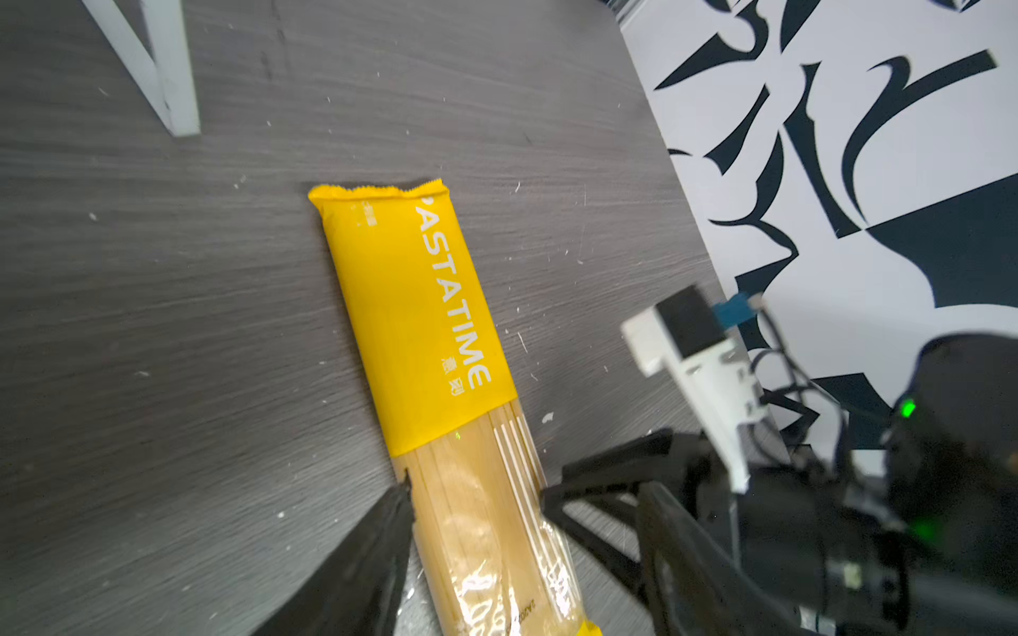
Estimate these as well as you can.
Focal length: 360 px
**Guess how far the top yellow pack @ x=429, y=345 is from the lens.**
0.207 m

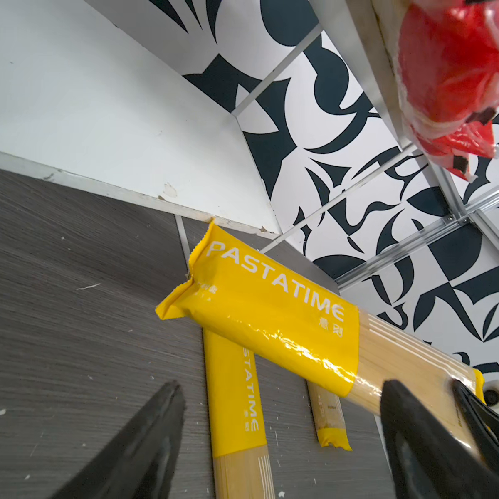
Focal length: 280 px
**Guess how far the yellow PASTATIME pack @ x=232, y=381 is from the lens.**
0.353 m

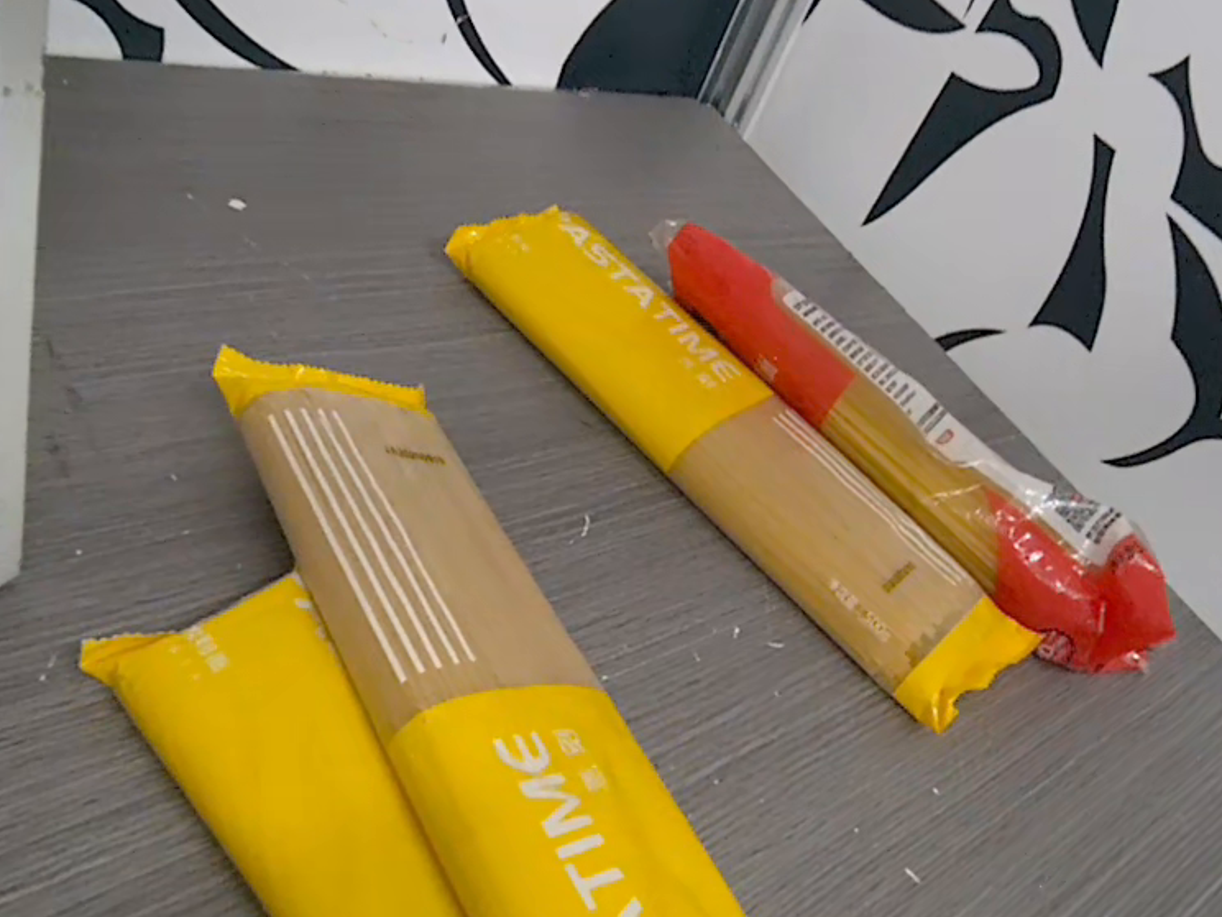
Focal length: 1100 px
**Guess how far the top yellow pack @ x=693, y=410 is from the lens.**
0.490 m

